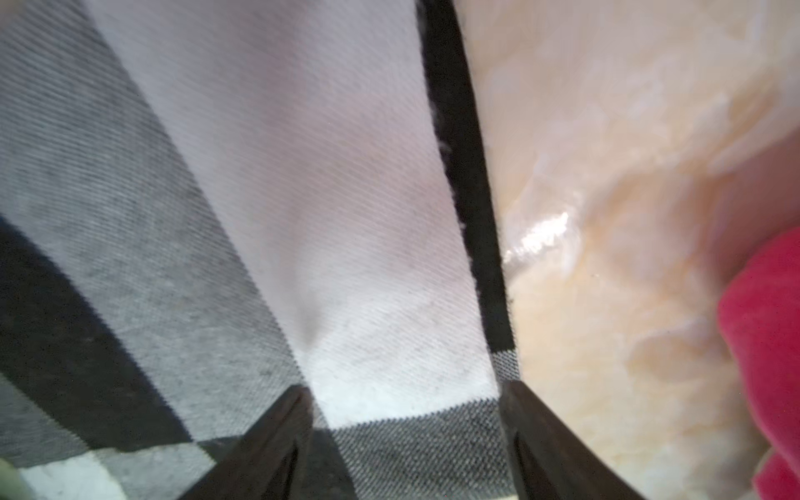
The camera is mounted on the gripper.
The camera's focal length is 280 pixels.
### Starting from the current fingertip position, how should the arm move in the gripper frame to reach the cloth seen at (234, 252) (m)? Count left and down and forward as positive.
0.062, -0.040, 0.030

